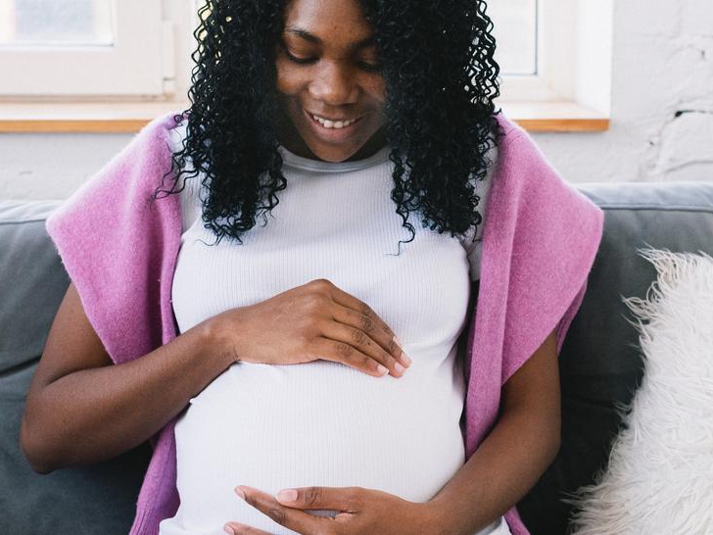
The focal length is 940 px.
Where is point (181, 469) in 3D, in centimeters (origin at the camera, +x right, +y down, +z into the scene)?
(-21, 24, 112)

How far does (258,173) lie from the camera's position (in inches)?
44.7

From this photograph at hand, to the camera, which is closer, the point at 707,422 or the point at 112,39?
the point at 707,422

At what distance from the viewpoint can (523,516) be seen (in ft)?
4.22

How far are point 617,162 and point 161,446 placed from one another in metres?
0.97

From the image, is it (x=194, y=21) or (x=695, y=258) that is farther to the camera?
(x=194, y=21)

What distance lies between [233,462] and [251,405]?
0.06 m

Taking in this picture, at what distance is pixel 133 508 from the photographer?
1.26 metres

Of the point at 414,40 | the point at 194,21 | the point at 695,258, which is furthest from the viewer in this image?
the point at 194,21

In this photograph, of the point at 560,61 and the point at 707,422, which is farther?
the point at 560,61

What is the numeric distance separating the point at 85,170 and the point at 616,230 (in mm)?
907

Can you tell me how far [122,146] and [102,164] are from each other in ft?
0.15

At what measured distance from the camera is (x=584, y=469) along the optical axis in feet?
4.20

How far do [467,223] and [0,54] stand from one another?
3.49ft

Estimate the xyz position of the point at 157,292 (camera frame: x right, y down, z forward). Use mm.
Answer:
(-252, 32, 1207)

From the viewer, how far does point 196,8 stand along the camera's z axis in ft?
5.96

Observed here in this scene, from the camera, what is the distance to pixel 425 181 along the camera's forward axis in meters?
1.11

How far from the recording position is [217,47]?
1.10 meters

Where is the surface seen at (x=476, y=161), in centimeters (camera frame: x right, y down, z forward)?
(15, -13, 115)

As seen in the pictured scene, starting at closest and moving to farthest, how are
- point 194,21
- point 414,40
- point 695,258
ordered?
point 414,40
point 695,258
point 194,21

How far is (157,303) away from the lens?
3.98 feet

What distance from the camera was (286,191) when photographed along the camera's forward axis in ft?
3.79

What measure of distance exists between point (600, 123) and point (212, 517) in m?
0.99
